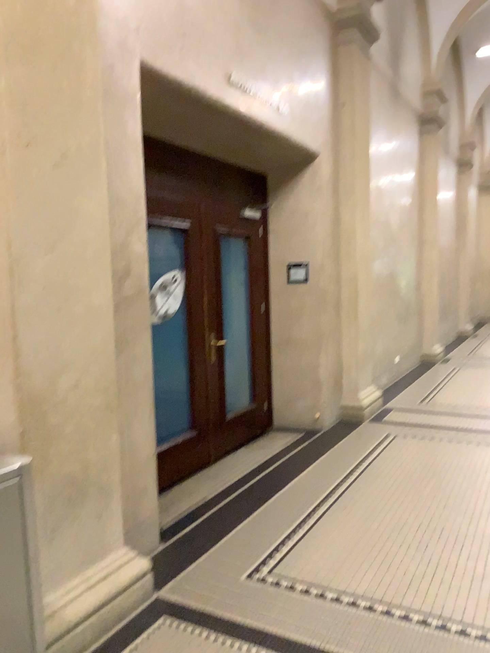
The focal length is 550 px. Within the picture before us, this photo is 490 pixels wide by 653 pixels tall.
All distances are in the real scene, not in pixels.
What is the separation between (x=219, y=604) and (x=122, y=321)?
1.46 metres

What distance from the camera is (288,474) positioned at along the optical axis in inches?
169

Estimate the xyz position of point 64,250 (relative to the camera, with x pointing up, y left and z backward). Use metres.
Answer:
(0.31, 0.76, -2.26)

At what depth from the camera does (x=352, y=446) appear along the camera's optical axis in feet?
16.1

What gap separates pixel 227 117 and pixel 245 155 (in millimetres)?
831

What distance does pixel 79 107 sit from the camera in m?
2.35

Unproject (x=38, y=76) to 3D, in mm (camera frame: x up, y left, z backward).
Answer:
(980, 820, -2156)

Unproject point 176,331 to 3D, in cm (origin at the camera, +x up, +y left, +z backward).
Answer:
(-5, 54, -420)

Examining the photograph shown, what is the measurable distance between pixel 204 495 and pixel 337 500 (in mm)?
934

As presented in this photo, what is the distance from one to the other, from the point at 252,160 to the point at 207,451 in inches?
102

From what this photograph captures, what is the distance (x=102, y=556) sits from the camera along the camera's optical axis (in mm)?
2496

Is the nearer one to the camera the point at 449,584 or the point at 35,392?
the point at 35,392

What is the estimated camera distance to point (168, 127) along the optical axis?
3.78 metres

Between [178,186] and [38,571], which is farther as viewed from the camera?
[178,186]

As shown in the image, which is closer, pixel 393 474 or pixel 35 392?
pixel 35 392

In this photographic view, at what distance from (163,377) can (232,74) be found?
88.2 inches

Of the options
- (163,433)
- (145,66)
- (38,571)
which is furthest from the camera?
(163,433)

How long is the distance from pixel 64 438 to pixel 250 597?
1.18m

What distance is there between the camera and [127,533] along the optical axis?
2828mm

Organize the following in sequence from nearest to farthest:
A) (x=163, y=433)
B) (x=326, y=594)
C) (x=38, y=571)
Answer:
(x=38, y=571) < (x=326, y=594) < (x=163, y=433)

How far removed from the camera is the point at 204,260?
4.48 metres

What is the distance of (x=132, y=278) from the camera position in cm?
295

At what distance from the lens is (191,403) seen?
4.41 meters
